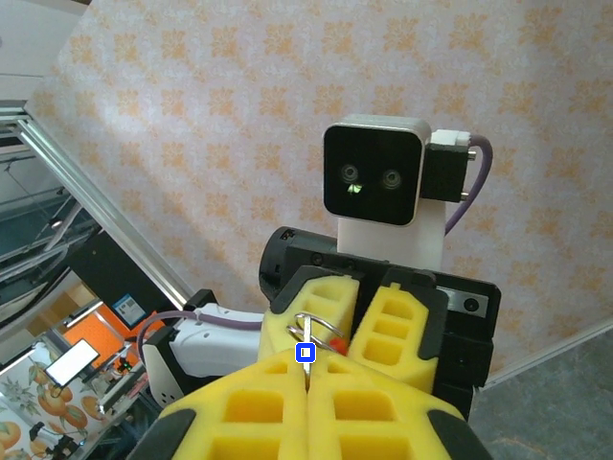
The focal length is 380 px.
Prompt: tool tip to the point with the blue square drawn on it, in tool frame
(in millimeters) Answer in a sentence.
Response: Go 2 millimetres to the left, 9 millimetres up and 4 millimetres back.

